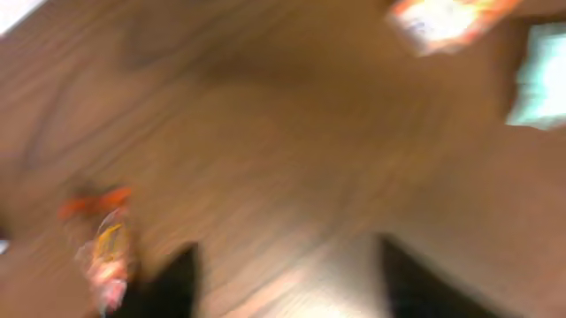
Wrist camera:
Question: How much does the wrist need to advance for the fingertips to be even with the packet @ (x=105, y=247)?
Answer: About 13.0 cm

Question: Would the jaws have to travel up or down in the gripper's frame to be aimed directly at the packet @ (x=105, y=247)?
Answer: Down

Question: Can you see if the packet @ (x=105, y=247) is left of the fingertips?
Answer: Yep

